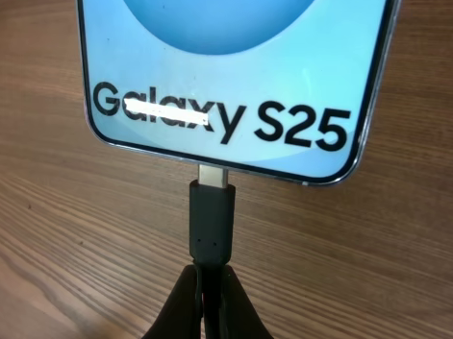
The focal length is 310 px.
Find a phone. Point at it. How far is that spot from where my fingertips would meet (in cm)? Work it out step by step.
Where the fingertips would meet: at (208, 279), depth ≈ 9.5 cm
Phone: at (233, 76), depth ≈ 6.6 cm
Forward = object depth − fingertip depth = 6.6 − 9.5 = -2.9 cm
Right of the fingertips ≈ 0.5 cm
Down from the fingertips ≈ -5.4 cm
Distance = √(forward² + right² + down²) = √((-2.9)² + 0.5² + (-5.4)²) = 6.1 cm
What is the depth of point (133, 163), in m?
0.355
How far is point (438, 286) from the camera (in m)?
0.232
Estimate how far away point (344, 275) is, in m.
0.258
